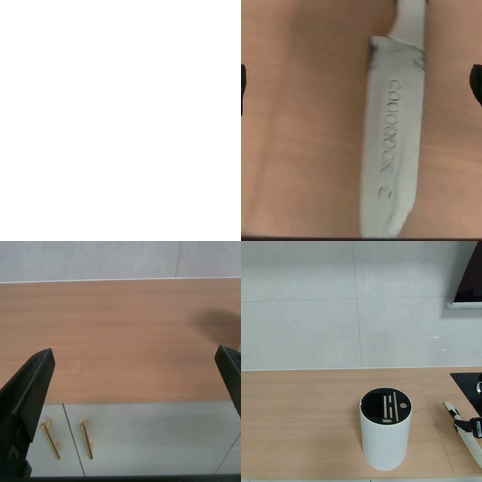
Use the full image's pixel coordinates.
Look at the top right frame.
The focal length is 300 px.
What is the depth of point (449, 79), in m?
0.265
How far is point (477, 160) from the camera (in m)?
0.246
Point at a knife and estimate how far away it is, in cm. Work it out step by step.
Pixel: (393, 126)
Opposite edges: (369, 75), (424, 79)
Size in the image = sqrt((424 - 369)^2 + (79 - 75)^2) = 55 px
Physical size ≈ 4.6 cm
Depth = focal length * physical size / size in the image = 300 * 4.6 / 55 = 25.1 cm
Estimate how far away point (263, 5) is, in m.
0.295
